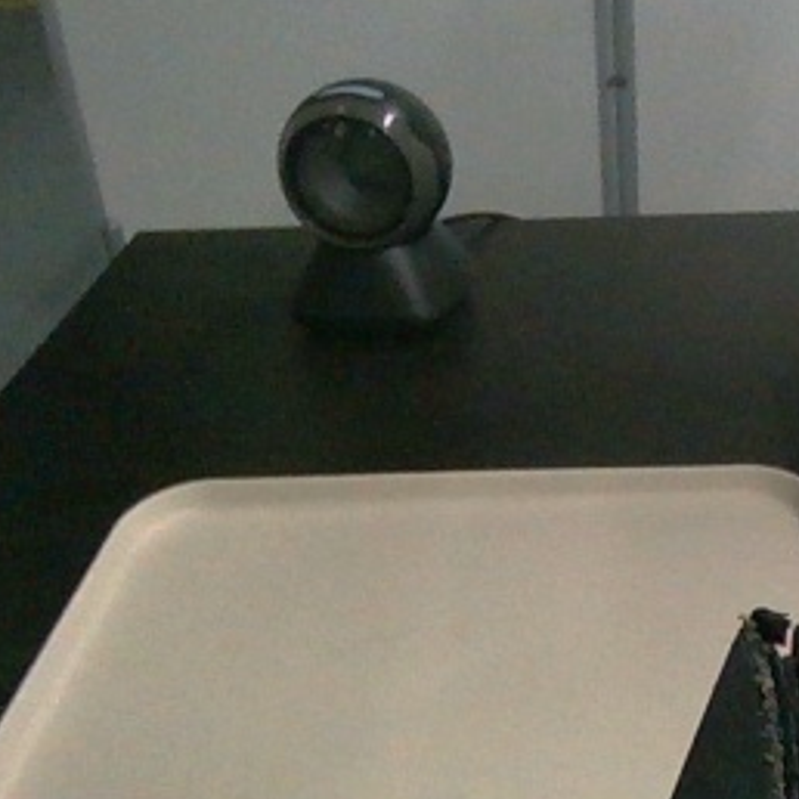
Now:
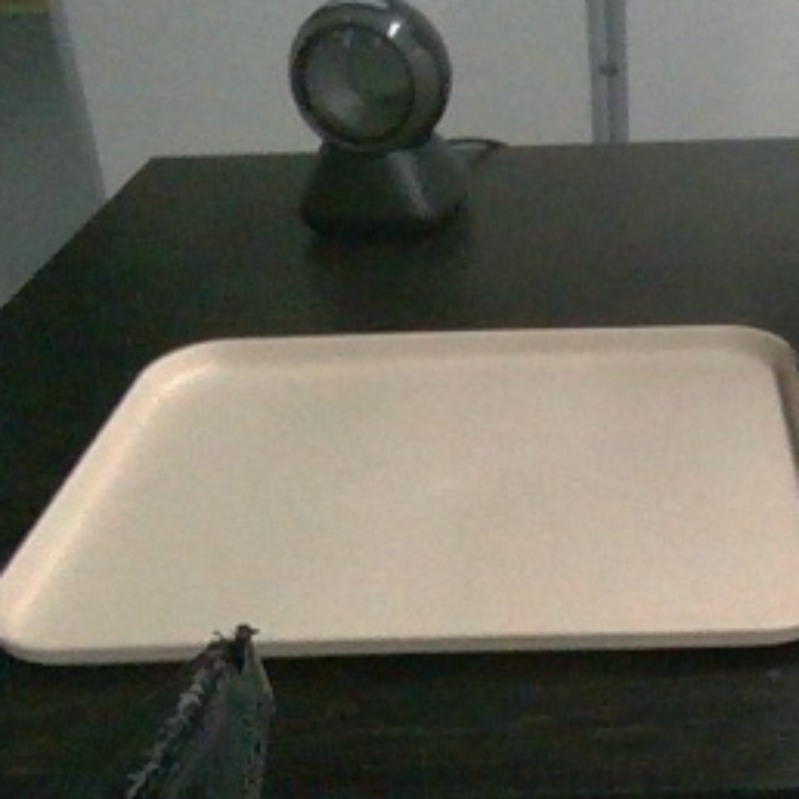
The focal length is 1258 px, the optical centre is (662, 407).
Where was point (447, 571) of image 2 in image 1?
[446, 789]
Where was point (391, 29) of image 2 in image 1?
[386, 120]
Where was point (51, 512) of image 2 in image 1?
[13, 712]
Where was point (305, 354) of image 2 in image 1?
[294, 494]
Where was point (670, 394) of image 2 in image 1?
[689, 550]
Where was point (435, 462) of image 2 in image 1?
[433, 639]
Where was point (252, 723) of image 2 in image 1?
on the gripper
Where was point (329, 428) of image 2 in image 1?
[320, 591]
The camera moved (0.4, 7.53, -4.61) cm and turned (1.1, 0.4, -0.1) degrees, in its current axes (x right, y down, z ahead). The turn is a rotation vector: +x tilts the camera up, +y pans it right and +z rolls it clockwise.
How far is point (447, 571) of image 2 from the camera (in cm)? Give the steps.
In image 1: (446, 789)
Lens distortion: small
Without the rotation = (446, 789) rotated by (-1.1, -0.4, 0.1) degrees = (435, 816)
Shift in y = 816 - 571 = 245 px
Pixels from centre = 816 - 407 = 409 px
Depth = (focal length × move down - pixels from centre × move ahead) / shift = (1258 × 7.53 - 409 × (-4.61)) / 245 = (9472.74 - (-1885.49)) / 245 = 11358.23 / 245 = 46.4 cm
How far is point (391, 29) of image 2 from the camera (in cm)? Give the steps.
In image 1: (386, 120)
Lens distortion: small
Without the rotation = (386, 120) rotated by (-1.1, -0.4, 0.1) degrees = (378, 144)
Shift in y = 144 - 29 = 115 px
Pixels from centre = 144 - 407 = -263 px
Depth = (focal length × move down - pixels from centre × move ahead) / shift = (1258 × 7.53 - (-263) × (-4.61)) / 115 = (9472.74 - 1212.43) / 115 = 8260.31 / 115 = 71.8 cm
